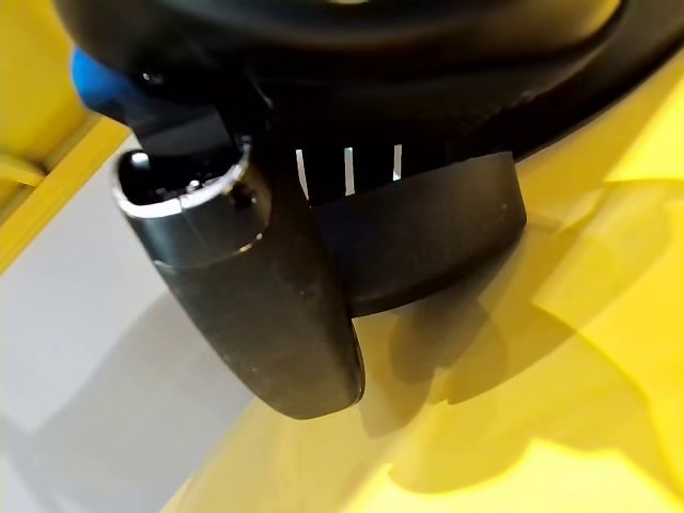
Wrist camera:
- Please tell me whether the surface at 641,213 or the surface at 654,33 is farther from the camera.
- The surface at 654,33 is further.
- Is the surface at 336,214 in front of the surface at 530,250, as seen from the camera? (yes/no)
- yes
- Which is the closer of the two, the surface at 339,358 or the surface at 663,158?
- The surface at 339,358 is nearer.
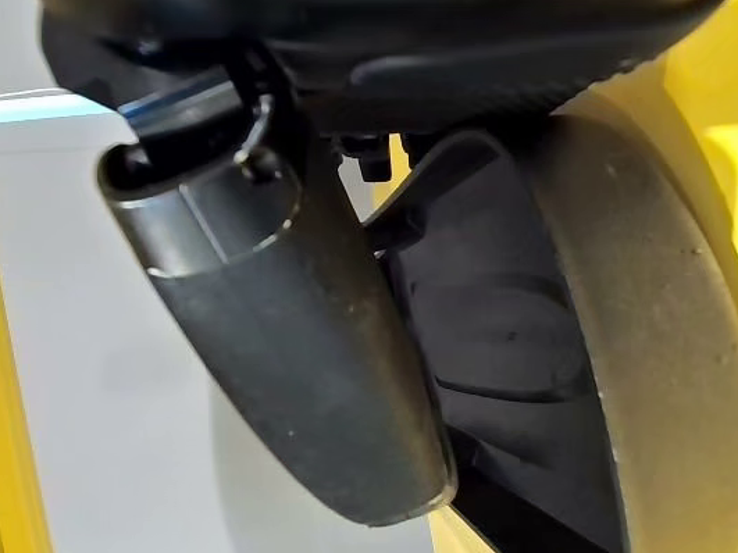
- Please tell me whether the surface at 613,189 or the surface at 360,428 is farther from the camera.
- The surface at 613,189 is further.
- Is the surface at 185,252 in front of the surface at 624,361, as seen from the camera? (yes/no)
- yes
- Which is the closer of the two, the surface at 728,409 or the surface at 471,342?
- The surface at 728,409 is nearer.
